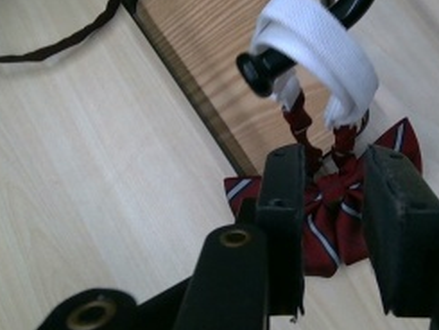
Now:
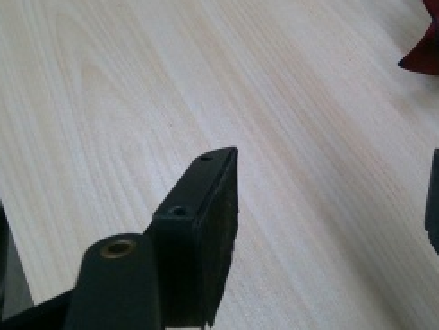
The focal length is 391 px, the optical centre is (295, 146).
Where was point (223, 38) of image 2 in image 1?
[129, 219]
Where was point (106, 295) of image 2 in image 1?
on the gripper
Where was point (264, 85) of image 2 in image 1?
[156, 257]
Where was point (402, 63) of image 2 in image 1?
hidden
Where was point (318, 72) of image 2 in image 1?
[189, 251]
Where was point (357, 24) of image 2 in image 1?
[215, 220]
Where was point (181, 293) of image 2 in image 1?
on the gripper
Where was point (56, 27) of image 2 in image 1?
[7, 194]
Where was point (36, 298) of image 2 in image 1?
out of view
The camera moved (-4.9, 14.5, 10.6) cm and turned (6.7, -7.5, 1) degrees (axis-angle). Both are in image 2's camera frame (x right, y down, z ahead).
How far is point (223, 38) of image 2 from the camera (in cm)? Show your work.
Same point in image 1: (129, 219)
Lens distortion: small
With the camera's turn undone = (129, 219) rotated by (-6.7, 7.5, -1) degrees = (184, 266)
Shift in y = 266 - 38 = 228 px
Pixels from centre = 266 - 146 = 120 px
Depth = (focal length * move down - pixels from centre * move ahead) / shift = (391 * 14.5 - 120 * 10.6) / 228 = (5669.5 - 1272) / 228 = 4397.5 / 228 = 19.3 cm
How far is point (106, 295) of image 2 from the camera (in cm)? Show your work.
Same point in image 1: it moves with the camera, so can't triangulate
Depth: about 5.5 cm
